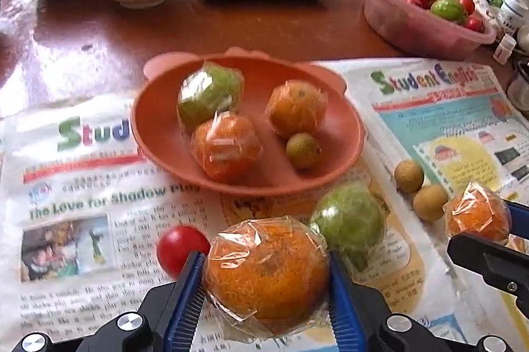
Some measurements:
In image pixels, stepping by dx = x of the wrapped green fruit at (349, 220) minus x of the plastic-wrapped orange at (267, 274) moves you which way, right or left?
right
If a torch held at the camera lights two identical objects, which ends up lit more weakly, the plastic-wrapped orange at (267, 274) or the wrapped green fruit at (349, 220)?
the wrapped green fruit
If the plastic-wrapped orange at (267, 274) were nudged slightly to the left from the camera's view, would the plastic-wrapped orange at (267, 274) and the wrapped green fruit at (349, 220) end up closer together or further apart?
further apart
